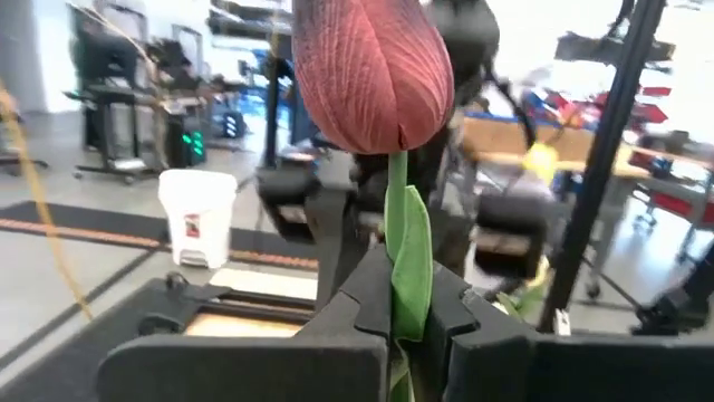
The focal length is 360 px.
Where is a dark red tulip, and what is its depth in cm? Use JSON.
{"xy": [375, 79], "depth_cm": 7.7}
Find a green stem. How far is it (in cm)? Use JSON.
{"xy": [395, 212], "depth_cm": 9.0}
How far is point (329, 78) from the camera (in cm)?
8.1
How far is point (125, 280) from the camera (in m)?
2.42
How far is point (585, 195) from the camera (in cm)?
66.6
